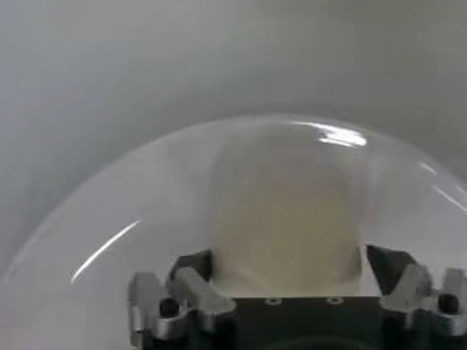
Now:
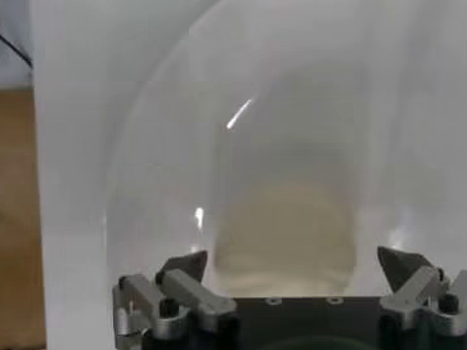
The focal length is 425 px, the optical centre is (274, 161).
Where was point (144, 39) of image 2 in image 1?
[22, 199]
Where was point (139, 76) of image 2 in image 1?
[16, 237]
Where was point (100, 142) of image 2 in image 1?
out of view
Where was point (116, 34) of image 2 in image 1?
out of view
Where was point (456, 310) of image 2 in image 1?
on the gripper
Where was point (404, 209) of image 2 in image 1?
out of view
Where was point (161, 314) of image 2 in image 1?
on the gripper
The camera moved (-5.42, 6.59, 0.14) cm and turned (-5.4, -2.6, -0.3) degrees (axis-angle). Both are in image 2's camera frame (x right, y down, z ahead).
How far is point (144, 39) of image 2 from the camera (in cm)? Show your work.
Same point in image 1: (22, 199)
Lens distortion: small
Corrected for the turn = (22, 199) rotated by (5.4, 2.6, 0.3) degrees = (48, 157)
Parallax in y = 157 − 39 = 118 px
Pixels from centre = 157 − 161 = -4 px
Depth = (focal length × move down − pixels from centre × move ahead) ÷ parallax = (425 × 6.59 − (-4) × 0.14) ÷ 118 = (2800.75 − (-0.56)) ÷ 118 = 2801.31 ÷ 118 = 23.7 cm
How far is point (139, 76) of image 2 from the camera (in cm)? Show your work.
Same point in image 1: (16, 237)
Lens distortion: small
Corrected for the turn = (16, 237) rotated by (5.4, 2.6, 0.3) degrees = (44, 194)
Parallax in y = 194 − 76 = 118 px
Pixels from centre = 194 − 161 = 33 px
Depth = (focal length × move down − pixels from centre × move ahead) ÷ parallax = (425 × 6.59 − 33 × 0.14) ÷ 118 = (2800.75 − 4.62) ÷ 118 = 2796.13 ÷ 118 = 23.7 cm
